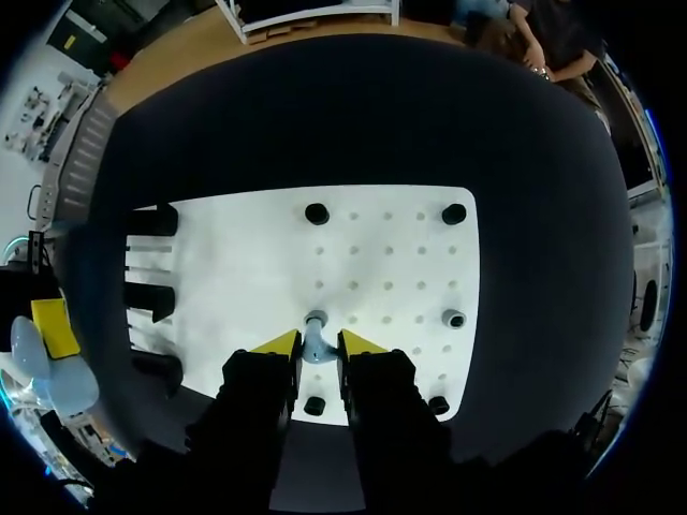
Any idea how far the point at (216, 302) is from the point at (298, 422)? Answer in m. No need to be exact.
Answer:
0.11 metres
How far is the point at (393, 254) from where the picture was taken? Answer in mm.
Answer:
128 millimetres
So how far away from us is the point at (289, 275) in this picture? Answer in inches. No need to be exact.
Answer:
5 inches
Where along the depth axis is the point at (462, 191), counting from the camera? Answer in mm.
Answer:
125 millimetres
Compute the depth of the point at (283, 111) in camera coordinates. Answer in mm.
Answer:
153 millimetres
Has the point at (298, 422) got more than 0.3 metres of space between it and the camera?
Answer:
No
